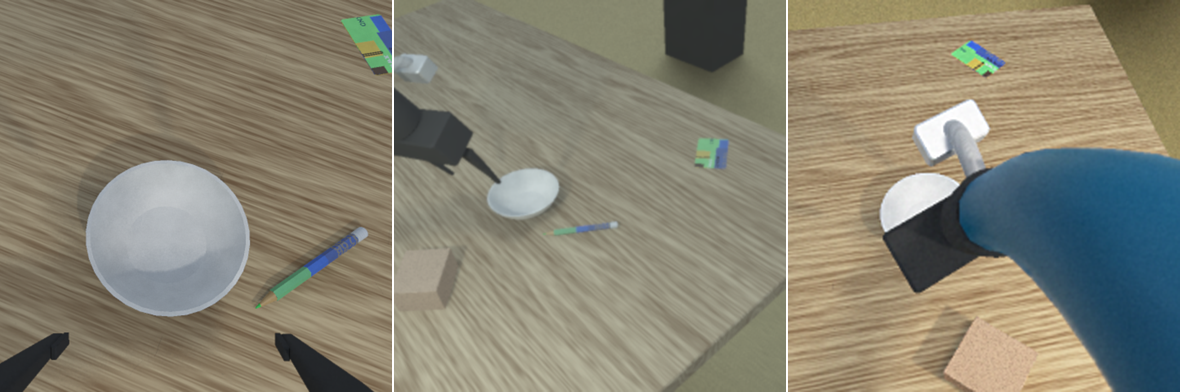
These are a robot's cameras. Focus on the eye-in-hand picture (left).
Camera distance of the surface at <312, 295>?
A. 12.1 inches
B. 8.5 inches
A

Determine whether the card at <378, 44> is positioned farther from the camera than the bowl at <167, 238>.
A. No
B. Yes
B

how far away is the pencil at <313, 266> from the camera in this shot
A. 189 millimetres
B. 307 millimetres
B

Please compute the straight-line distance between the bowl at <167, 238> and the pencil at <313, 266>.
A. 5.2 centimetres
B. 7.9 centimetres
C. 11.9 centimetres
C

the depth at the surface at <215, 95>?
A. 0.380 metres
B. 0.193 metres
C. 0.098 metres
A

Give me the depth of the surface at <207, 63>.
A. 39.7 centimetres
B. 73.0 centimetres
A

